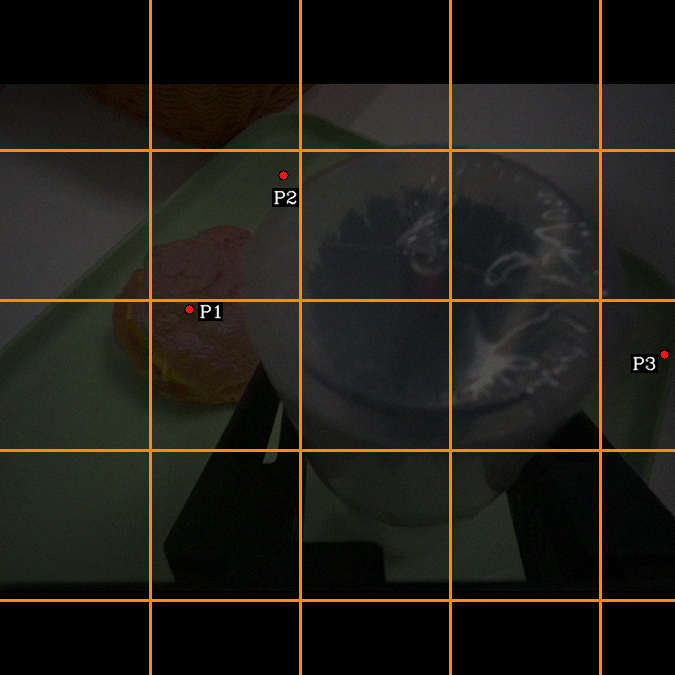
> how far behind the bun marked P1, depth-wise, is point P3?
6.2 cm
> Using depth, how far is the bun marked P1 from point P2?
14.5 cm
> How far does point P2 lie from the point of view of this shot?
27.7 cm
